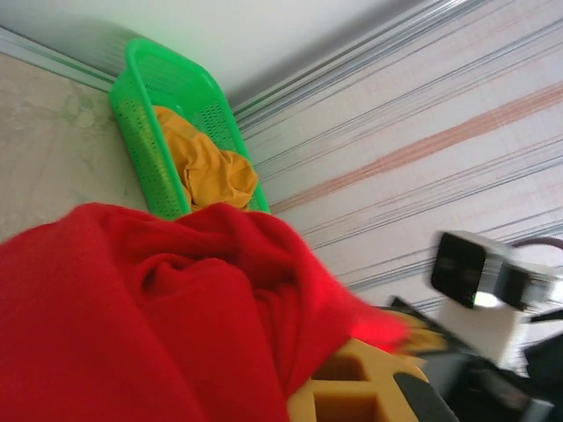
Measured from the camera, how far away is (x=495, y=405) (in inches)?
7.12

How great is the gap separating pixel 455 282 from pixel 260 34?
2.126 feet

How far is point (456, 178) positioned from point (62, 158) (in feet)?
2.216

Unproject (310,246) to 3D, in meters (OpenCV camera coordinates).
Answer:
(0.076, 0.087, 0.788)

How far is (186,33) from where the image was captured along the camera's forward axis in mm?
632

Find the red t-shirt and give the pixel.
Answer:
(150,326)

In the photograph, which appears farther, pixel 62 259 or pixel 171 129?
pixel 171 129

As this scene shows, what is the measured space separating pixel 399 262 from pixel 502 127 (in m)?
0.322

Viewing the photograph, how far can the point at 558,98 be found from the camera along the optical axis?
603 mm

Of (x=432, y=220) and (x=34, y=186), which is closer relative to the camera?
(x=34, y=186)

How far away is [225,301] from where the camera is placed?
63mm

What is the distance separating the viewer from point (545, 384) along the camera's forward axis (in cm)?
21.8

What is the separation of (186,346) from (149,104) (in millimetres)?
503

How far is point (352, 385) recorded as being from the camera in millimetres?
60

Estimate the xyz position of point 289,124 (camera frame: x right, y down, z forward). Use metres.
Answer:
(0.028, -0.201, 0.816)

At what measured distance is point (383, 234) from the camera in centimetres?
72.4

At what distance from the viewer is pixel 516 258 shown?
0.197 metres

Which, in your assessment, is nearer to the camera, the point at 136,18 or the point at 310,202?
the point at 136,18
